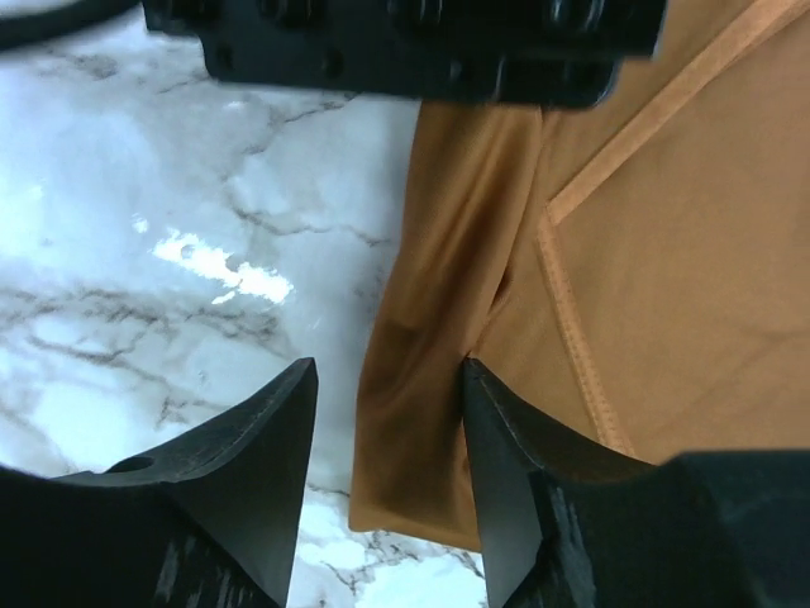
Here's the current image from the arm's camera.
**Question:** How far forward until the jaws are level with the napkin at pixel (658, 253)?
**Answer:** 0.047 meters

**Question:** Does the end effector have to travel left to line up with the napkin at pixel (658, 253)? Return a boolean.
**Answer:** false

